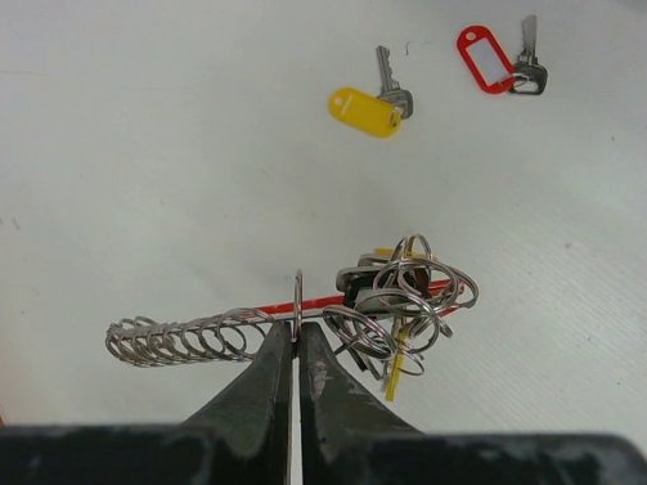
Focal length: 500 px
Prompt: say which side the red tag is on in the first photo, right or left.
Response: right

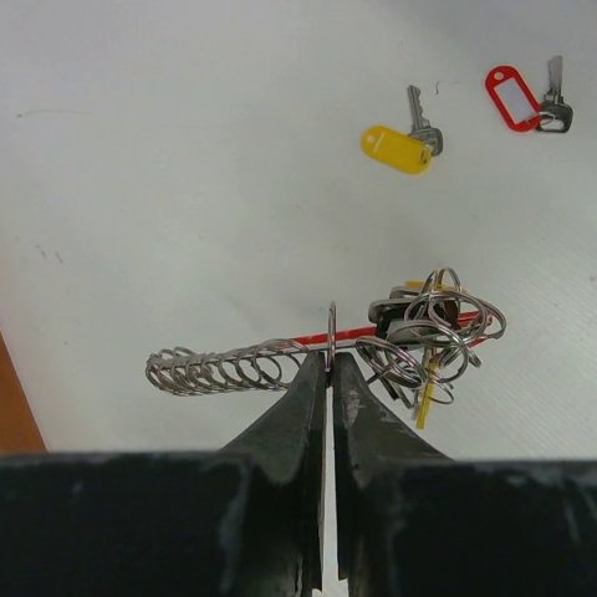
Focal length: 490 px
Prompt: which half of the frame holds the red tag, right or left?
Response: right

